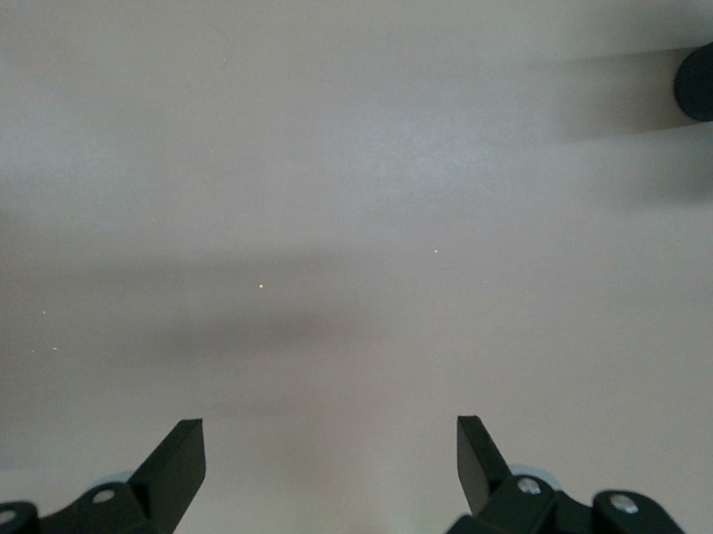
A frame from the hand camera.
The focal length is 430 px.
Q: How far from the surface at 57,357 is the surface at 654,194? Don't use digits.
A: thirty-four inches
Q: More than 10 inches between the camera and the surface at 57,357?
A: yes
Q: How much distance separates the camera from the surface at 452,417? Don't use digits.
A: twenty-five inches
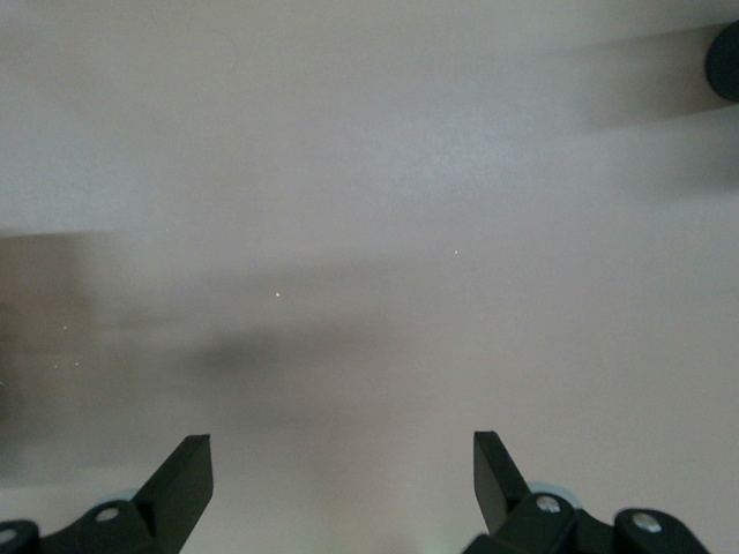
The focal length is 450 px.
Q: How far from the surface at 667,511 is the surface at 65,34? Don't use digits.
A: forty-one inches
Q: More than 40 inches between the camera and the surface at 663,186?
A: no
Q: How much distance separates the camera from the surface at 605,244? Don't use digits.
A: twenty-three inches
